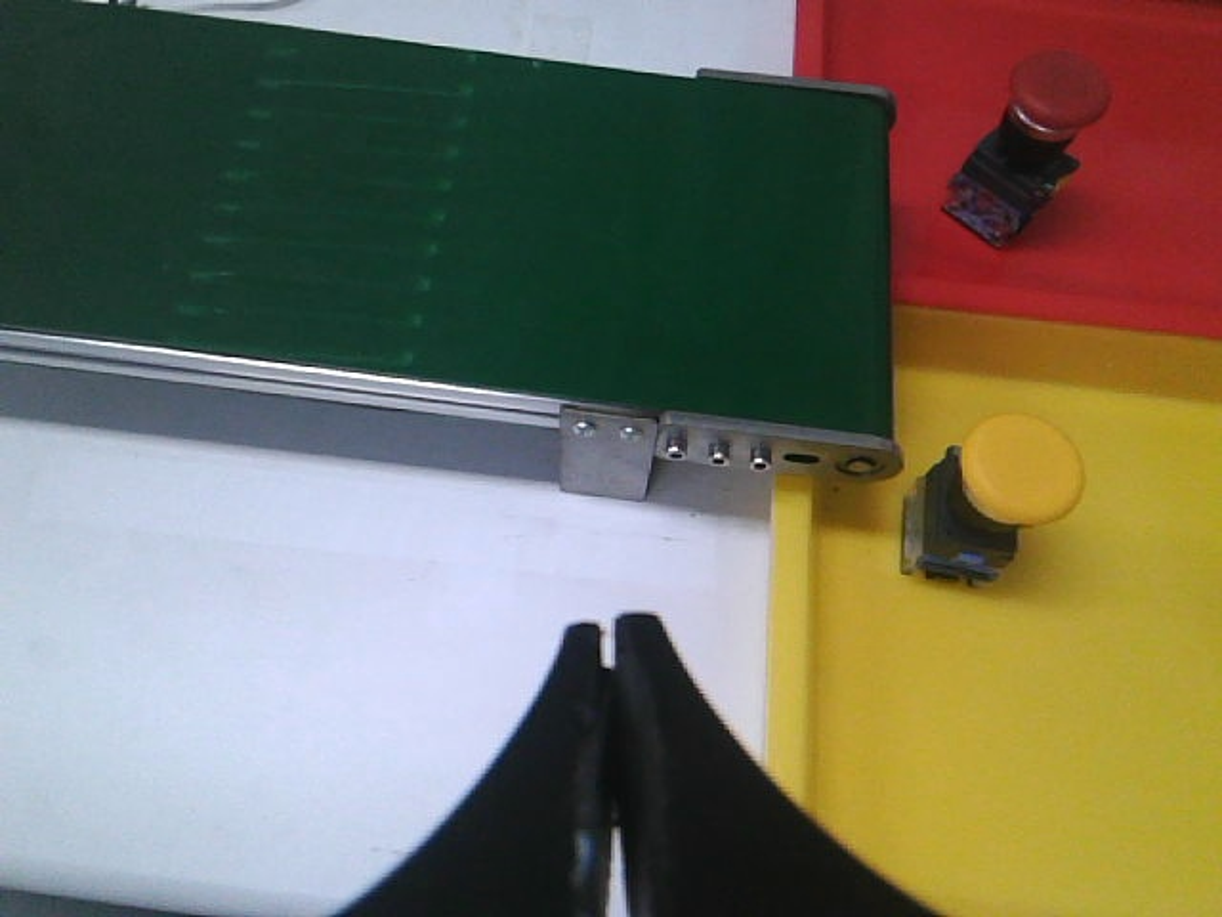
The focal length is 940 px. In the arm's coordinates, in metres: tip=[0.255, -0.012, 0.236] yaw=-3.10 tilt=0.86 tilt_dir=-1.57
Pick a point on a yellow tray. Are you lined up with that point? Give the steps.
Yellow tray: at (1007, 744)
Going straight down, the gripper lands at: (596, 855)
Error right in the picture ≈ 0.144 m
Error up in the picture ≈ 0.034 m
Picture right, in the arm's axes = (cos(yaw), sin(yaw)) = (cos(-3.10), sin(-3.10)) = (-0.999, -0.042)
Picture up, in the arm's axes = (-sin(yaw), cos(yaw)) = (0.042, -0.999)
Move = error right × picture right + error up × picture up = 0.144 × (-0.999, -0.042) + 0.034 × (0.042, -0.999) = (-0.142, -0.040) m
New position = tip + move = (0.255, -0.012) + (-0.142, -0.040) = (0.113, -0.052) m
Distance to move = √((-0.142)² + (-0.040)²) = 0.148 m
Lined up (within 0.02 m)? 0.148 ≥ 0.02, so no
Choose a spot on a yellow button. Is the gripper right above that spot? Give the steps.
Yellow button: at (1024, 478)
Going straight down, the gripper lands at: (596, 855)
Error right in the picture ≈ 0.132 m
Error up in the picture ≈ 0.101 m
Picture right, in the arm's axes = (cos(yaw), sin(yaw)) = (cos(-3.10), sin(-3.10)) = (-0.999, -0.042)
Picture up, in the arm's axes = (-sin(yaw), cos(yaw)) = (0.042, -0.999)
Move = error right × picture right + error up × picture up = 0.132 × (-0.999, -0.042) + 0.101 × (0.042, -0.999) = (-0.128, -0.106) m
New position = tip + move = (0.255, -0.012) + (-0.128, -0.106) = (0.127, -0.118) m
Distance to move = √((-0.128)² + (-0.106)²) = 0.166 m
Lined up (within 0.02 m)? 0.166 ≥ 0.02, so no
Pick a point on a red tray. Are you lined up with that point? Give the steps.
Red tray: at (1121, 253)
Going straight down, the gripper lands at: (596, 855)
Error right in the picture ≈ 0.238 m
Error up in the picture ≈ 0.246 m
Picture right, in the arm's axes = (cos(yaw), sin(yaw)) = (cos(-3.10), sin(-3.10)) = (-0.999, -0.042)
Picture up, in the arm's axes = (-sin(yaw), cos(yaw)) = (0.042, -0.999)
Move = error right × picture right + error up × picture up = 0.238 × (-0.999, -0.042) + 0.246 × (0.042, -0.999) = (-0.227, -0.256) m
New position = tip + move = (0.255, -0.012) + (-0.227, -0.256) = (0.028, -0.268) m
Distance to move = √((-0.227)² + (-0.256)²) = 0.342 m
Lined up (within 0.02 m)? 0.342 ≥ 0.02, so no
